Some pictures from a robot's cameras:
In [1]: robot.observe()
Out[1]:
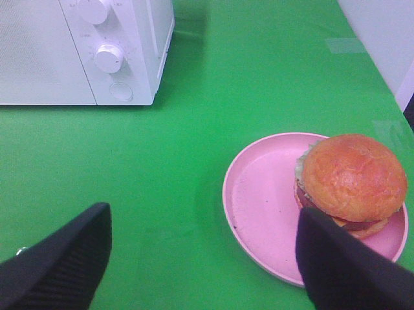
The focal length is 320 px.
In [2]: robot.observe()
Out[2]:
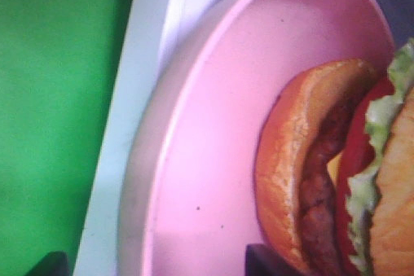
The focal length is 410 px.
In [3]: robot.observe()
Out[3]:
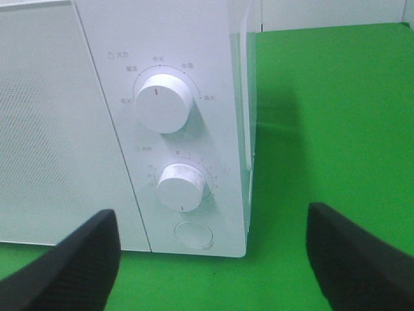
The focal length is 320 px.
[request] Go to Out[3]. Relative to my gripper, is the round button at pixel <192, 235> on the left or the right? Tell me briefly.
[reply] The round button at pixel <192, 235>? left.
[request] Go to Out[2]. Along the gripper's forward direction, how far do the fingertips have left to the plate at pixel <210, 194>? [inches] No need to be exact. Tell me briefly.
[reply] Roughly 3 inches ahead of the tips.
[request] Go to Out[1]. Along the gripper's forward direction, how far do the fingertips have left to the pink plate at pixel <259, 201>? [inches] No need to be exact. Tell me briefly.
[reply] Around 10 inches to go.
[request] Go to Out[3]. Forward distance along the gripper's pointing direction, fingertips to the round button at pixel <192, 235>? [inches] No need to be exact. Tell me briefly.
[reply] About 5 inches, forward only.
